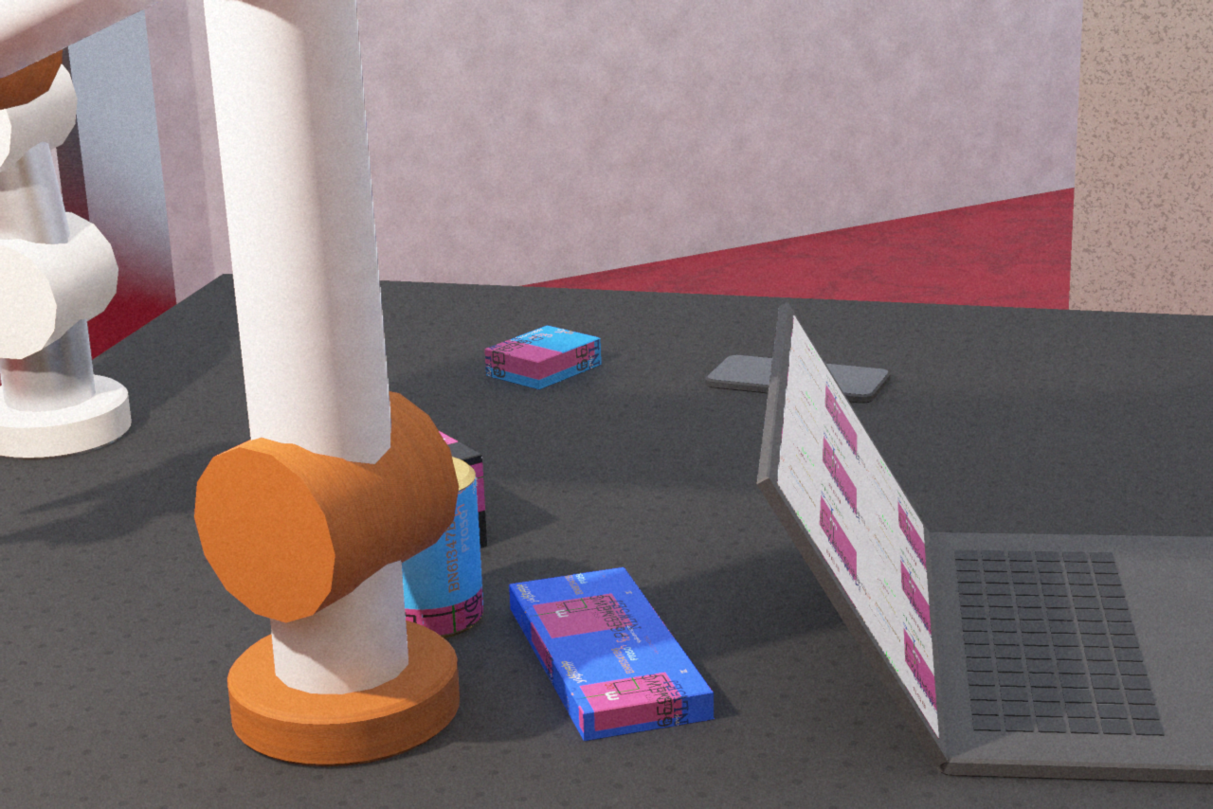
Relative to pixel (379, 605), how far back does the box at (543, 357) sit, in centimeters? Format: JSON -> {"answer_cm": 62}
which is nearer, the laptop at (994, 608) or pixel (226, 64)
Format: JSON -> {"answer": "pixel (226, 64)"}
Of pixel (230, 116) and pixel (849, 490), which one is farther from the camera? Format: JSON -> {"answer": "pixel (849, 490)"}
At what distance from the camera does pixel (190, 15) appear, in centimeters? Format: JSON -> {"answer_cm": 396}
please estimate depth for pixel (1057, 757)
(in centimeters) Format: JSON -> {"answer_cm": 118}
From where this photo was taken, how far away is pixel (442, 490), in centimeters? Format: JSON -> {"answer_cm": 124}
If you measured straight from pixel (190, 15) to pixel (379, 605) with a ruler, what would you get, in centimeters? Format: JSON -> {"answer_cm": 295}
